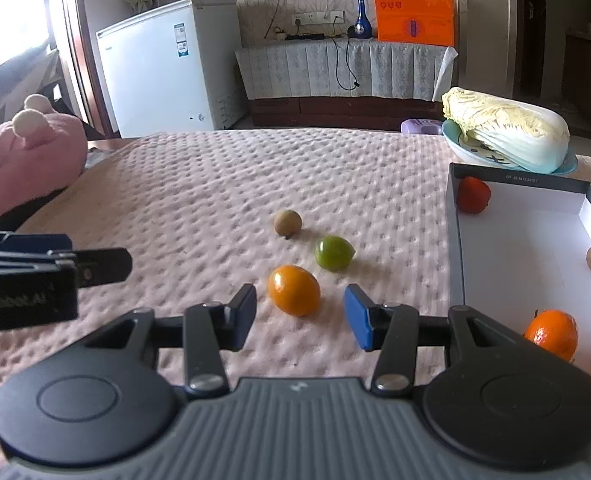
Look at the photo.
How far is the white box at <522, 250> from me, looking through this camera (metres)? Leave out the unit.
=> 0.227
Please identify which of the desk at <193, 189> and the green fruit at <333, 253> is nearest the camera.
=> green fruit
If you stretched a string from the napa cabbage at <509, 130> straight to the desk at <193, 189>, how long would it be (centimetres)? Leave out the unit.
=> 40.3
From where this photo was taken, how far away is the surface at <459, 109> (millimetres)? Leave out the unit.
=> 374
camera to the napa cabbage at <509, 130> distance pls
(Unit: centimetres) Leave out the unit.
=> 30.9
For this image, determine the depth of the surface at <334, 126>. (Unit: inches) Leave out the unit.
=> 67.7
